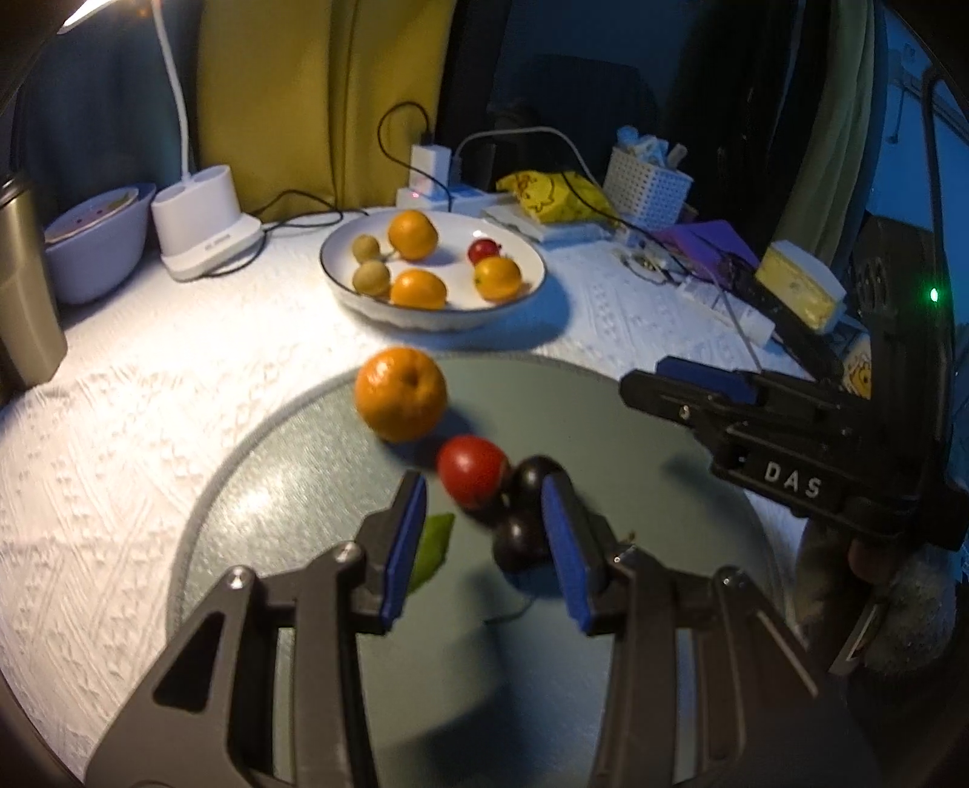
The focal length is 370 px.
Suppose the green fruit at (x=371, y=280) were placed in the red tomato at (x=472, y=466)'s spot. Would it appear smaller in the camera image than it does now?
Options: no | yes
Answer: no
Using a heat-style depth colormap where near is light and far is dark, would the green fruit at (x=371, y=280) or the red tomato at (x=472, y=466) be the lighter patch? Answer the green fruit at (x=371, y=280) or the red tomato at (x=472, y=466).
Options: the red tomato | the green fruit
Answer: the red tomato
